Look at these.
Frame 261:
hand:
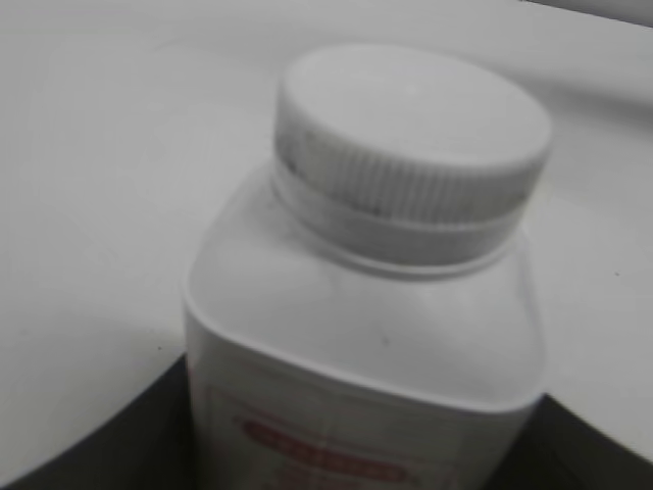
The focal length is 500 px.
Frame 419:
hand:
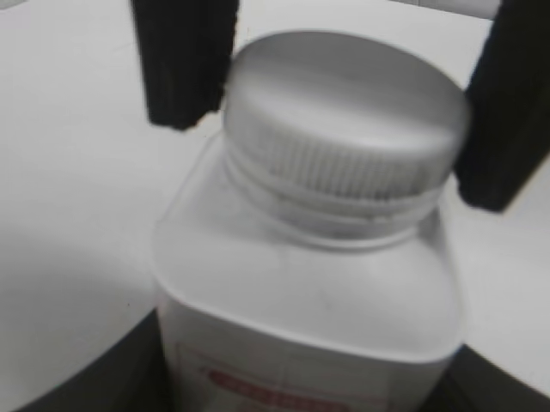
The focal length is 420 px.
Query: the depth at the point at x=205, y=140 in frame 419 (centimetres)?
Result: 21.5 cm
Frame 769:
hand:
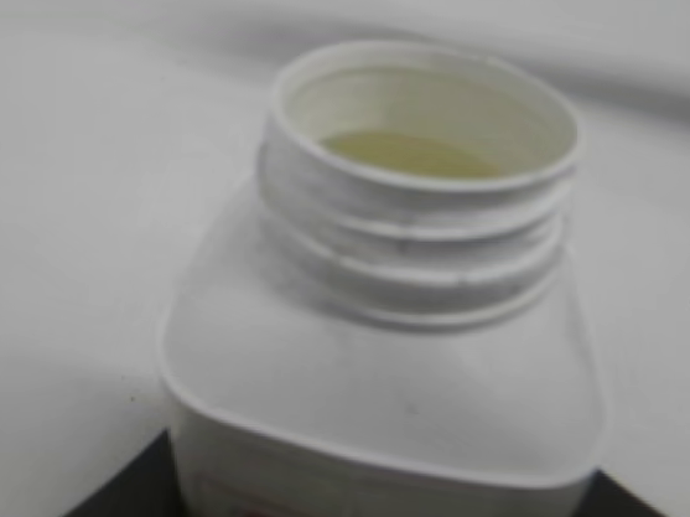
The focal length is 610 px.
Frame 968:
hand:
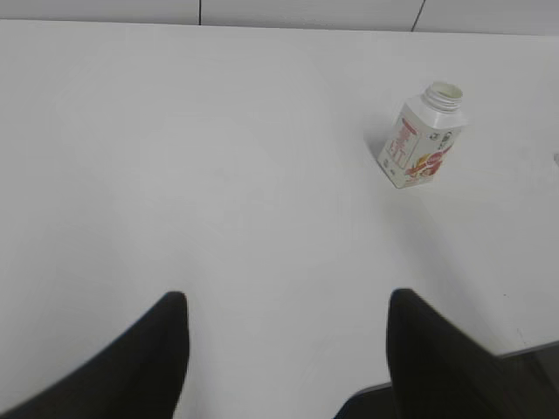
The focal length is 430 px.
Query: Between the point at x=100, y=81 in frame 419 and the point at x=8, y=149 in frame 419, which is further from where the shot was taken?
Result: the point at x=100, y=81 in frame 419
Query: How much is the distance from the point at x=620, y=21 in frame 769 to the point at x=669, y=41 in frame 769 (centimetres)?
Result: 2.9 cm
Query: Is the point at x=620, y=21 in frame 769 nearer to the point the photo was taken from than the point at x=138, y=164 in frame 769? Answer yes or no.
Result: no
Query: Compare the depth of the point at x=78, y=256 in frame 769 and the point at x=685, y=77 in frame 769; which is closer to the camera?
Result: the point at x=78, y=256 in frame 769
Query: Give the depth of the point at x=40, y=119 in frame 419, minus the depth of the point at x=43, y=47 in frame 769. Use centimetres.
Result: -3.8 cm
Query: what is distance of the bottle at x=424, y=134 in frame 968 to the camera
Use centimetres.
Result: 39.8 cm
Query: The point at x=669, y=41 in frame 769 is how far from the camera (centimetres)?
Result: 32.6 cm
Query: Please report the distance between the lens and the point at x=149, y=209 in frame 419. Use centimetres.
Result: 17.5 cm
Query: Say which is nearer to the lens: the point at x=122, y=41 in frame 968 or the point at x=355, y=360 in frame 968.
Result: the point at x=355, y=360 in frame 968
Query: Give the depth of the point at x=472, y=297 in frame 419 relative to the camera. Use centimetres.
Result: 15.8 cm
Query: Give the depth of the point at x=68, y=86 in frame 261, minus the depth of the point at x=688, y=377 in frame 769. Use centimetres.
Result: 7.1 cm
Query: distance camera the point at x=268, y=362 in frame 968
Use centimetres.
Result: 32.3 cm
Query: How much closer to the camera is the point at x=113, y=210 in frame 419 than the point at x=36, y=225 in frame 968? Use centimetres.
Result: 20.5 cm
